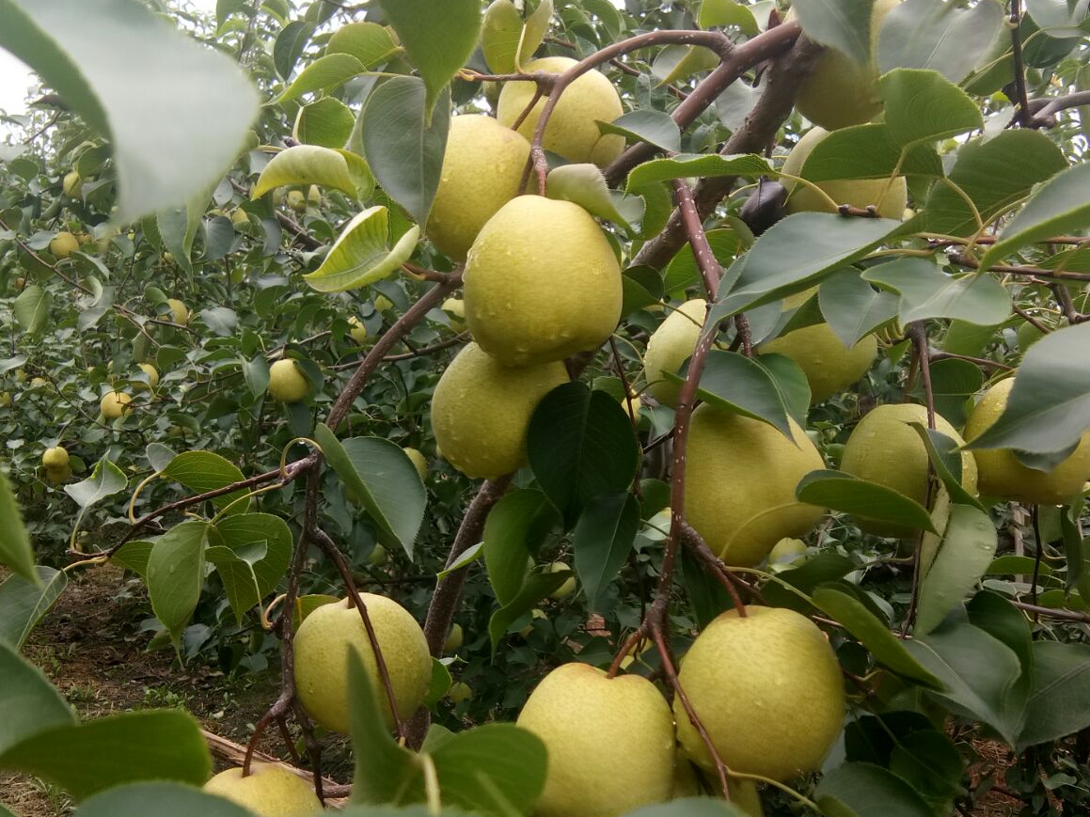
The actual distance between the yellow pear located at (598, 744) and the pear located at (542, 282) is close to 22cm.
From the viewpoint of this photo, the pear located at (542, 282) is 59cm away.
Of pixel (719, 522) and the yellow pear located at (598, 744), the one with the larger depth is pixel (719, 522).
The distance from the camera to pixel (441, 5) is 42cm.
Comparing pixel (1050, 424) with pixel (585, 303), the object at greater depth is pixel (585, 303).
